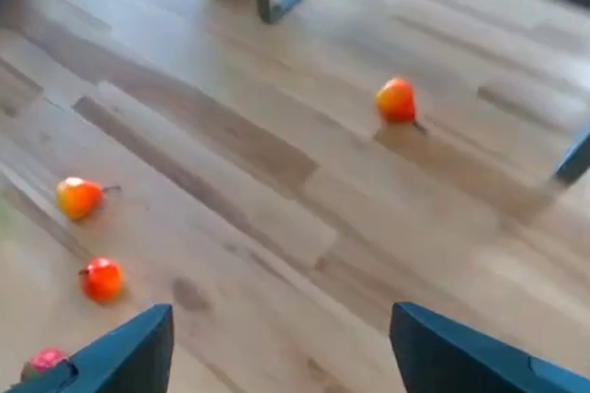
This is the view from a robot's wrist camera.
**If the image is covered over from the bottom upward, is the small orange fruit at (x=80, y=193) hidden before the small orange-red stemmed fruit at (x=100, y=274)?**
no

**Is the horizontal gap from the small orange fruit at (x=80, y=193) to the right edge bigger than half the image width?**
yes

